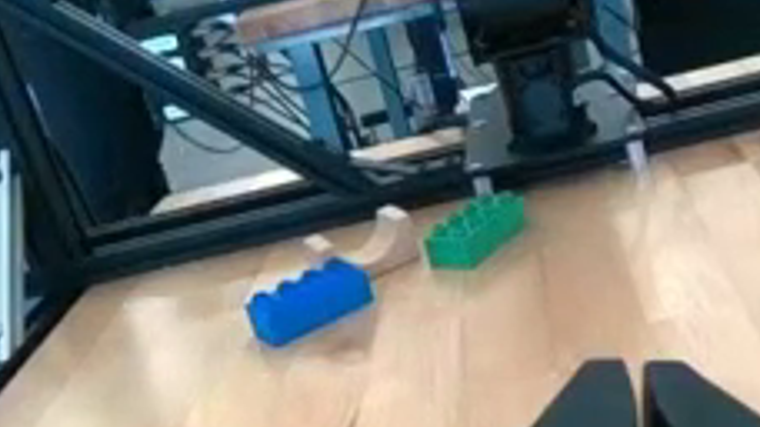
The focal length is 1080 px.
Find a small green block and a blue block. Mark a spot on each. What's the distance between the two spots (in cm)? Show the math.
Small green block: pixel (465, 241), depth ≈ 62.9 cm
Blue block: pixel (318, 298), depth ≈ 59.5 cm
Offset in the image plane ≈ 8.4 cm
Depth offset = 62.9 − 59.5 = 3.4 cm
Straight-line distance = √(offset in the image plane² + depth offset²) = √(8.4² + 3.4²) = 9.1 cm
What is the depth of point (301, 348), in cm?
57.4
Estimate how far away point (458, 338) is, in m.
0.544
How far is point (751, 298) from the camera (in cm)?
51.1
